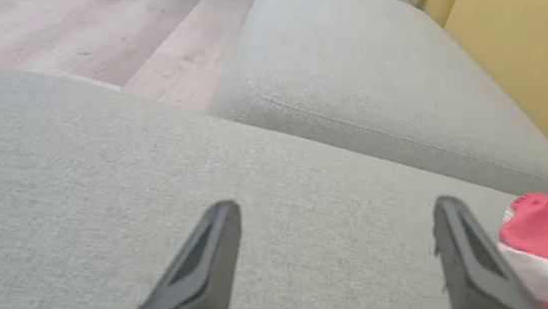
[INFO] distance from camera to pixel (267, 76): 69 cm
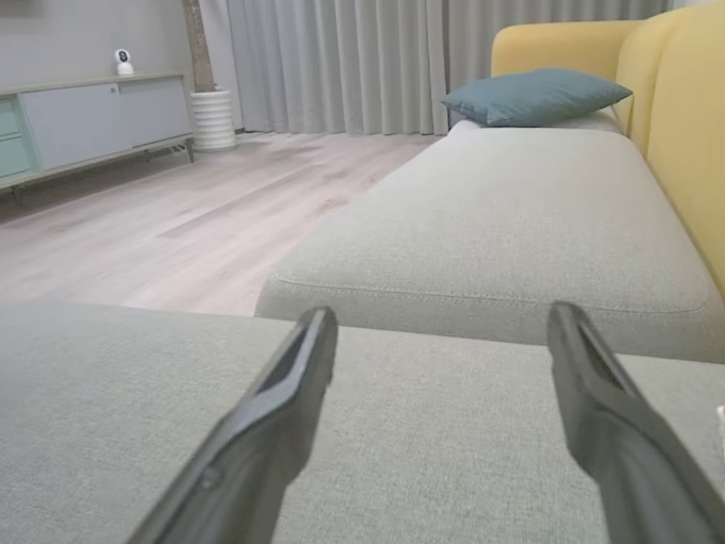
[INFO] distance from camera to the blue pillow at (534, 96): 155 cm
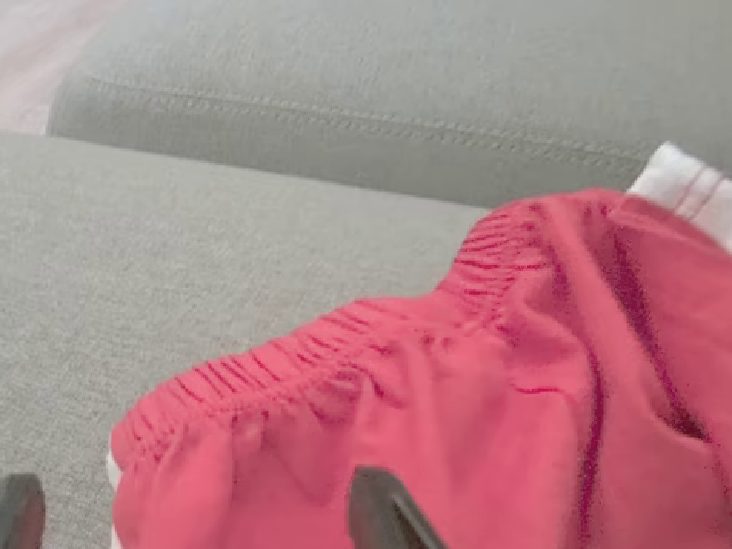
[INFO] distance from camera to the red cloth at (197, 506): 13 cm
